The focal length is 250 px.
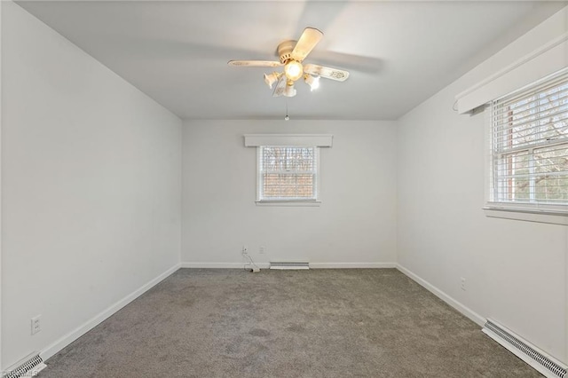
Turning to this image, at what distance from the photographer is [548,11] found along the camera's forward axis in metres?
1.63

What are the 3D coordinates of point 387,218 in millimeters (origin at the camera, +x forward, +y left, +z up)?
(4055, -1654, -476)

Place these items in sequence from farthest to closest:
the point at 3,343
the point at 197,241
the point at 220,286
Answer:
1. the point at 197,241
2. the point at 220,286
3. the point at 3,343

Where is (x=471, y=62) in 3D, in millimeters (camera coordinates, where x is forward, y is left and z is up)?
(2256, -1670, 1125)

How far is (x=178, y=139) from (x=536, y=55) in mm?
4061

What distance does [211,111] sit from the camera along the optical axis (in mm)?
3648

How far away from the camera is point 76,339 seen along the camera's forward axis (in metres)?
2.05

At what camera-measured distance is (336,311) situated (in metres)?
2.57

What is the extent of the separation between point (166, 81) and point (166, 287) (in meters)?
2.45

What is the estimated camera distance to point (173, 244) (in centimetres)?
382

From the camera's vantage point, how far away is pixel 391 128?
4.07 meters

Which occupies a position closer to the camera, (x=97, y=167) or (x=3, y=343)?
(x=3, y=343)

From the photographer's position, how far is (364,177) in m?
4.07

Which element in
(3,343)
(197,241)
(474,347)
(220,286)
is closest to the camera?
(3,343)

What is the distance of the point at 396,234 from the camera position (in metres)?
4.04

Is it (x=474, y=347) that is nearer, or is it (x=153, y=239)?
(x=474, y=347)

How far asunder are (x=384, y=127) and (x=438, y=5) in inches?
101

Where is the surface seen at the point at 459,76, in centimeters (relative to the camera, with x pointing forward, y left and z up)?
(253, -175, 112)

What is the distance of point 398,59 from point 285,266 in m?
3.08

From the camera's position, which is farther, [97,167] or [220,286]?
[220,286]

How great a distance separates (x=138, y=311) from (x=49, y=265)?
101 centimetres

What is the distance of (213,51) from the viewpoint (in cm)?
208

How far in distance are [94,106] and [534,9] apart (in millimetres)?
3356
